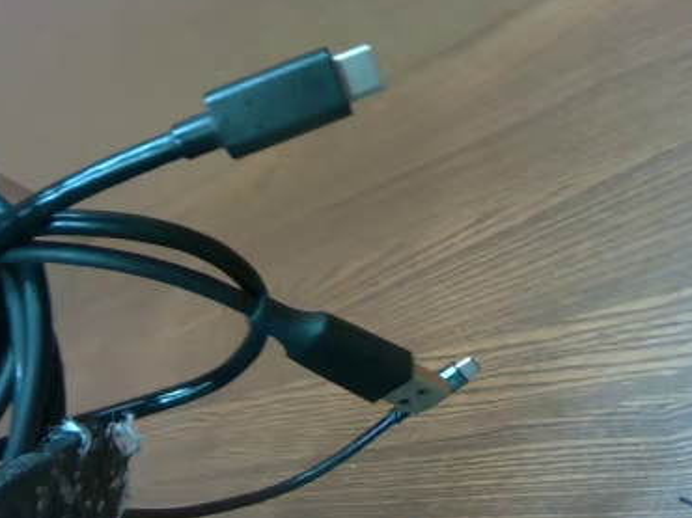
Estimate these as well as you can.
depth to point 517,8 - 62cm.
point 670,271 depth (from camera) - 38cm.
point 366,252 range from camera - 62cm.
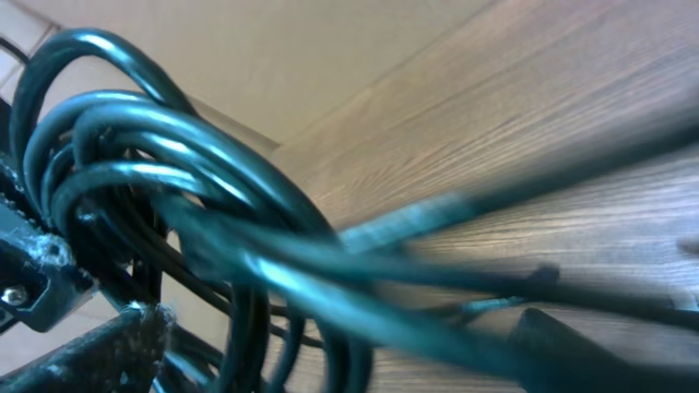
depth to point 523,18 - 53cm.
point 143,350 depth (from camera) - 8cm.
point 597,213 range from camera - 35cm.
